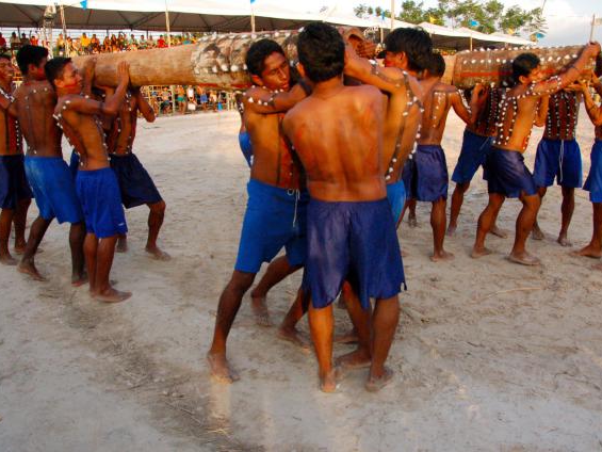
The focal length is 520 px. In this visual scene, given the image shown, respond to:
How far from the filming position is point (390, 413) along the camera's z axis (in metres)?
2.80

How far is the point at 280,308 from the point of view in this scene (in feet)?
13.8

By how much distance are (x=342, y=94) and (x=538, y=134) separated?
11312 millimetres

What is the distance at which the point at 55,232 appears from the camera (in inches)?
252

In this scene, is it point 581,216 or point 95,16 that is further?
point 95,16

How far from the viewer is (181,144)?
41.1ft

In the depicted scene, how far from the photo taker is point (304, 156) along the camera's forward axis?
2.73 meters

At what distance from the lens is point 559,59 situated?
4.52m

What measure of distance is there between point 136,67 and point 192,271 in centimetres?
192

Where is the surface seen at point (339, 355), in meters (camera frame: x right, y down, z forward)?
(0.25, 0.86, 3.47)

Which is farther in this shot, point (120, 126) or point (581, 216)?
point (581, 216)

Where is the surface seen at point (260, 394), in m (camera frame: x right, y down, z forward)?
(-0.23, 0.98, 3.03)

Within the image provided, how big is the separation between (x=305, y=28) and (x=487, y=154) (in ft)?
12.2

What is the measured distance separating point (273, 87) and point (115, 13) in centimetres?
2084

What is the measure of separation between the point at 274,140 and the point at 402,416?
170cm

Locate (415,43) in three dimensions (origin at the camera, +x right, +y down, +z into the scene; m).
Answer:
(0.79, -1.27, 3.64)

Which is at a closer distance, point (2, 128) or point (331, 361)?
point (331, 361)

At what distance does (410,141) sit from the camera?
10.5 feet

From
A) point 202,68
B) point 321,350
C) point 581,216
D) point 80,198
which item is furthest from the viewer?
point 581,216

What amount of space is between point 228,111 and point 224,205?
1682 centimetres

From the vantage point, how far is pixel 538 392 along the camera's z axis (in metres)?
2.95

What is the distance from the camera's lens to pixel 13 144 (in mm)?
5413

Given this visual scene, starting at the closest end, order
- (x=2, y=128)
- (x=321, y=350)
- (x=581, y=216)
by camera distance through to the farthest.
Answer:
(x=321, y=350) → (x=2, y=128) → (x=581, y=216)
